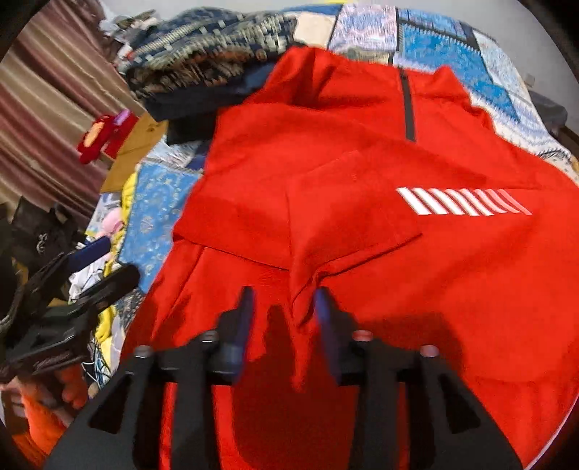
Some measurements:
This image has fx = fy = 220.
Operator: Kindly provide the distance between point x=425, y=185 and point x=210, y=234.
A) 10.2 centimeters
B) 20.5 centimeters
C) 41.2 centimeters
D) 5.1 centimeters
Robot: B
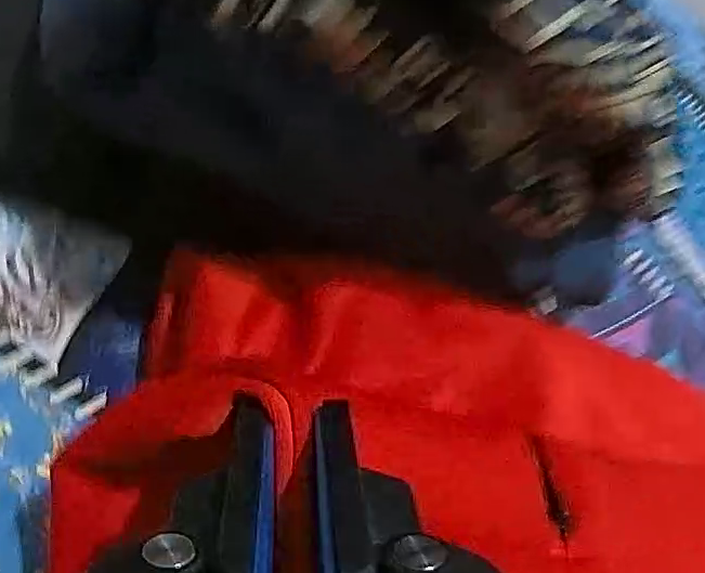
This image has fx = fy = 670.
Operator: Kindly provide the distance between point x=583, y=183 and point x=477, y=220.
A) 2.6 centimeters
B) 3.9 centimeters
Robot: B
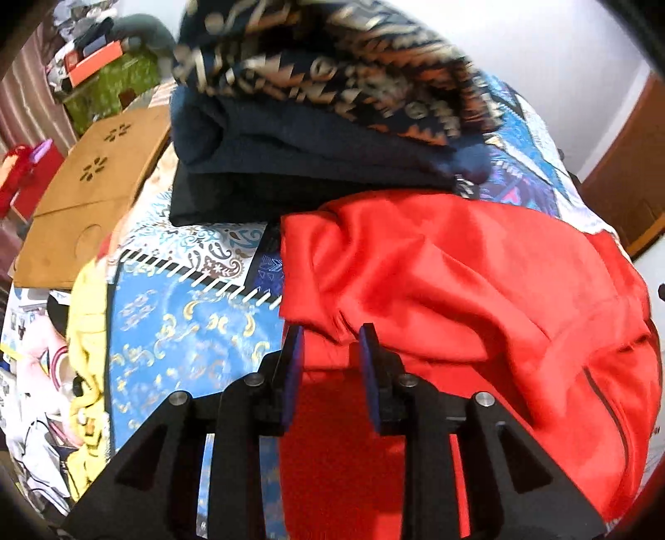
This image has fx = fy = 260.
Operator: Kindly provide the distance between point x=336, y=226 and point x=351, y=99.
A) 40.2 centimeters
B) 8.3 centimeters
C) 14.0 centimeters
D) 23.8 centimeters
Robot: B
